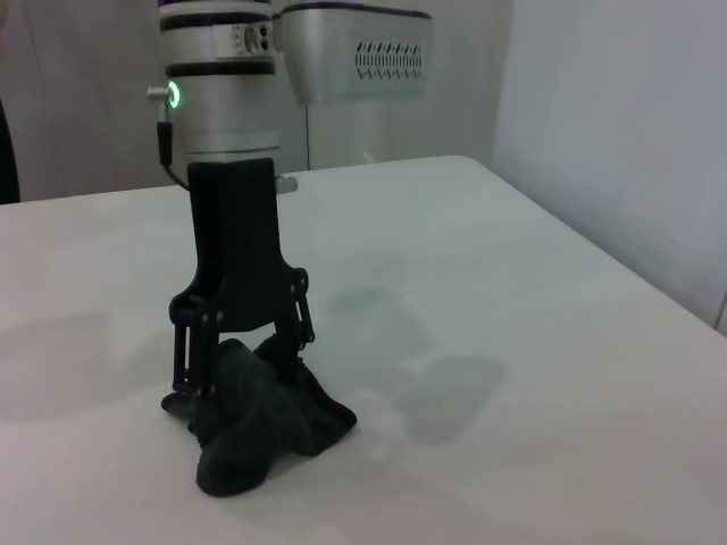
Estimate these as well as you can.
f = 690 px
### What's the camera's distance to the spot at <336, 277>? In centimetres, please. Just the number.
58.0

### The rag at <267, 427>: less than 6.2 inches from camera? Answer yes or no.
No

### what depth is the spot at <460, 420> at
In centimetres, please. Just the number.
43.9

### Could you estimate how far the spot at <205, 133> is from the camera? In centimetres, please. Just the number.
32.7

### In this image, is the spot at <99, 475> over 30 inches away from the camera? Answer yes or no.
No

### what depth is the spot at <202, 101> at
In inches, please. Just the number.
12.7

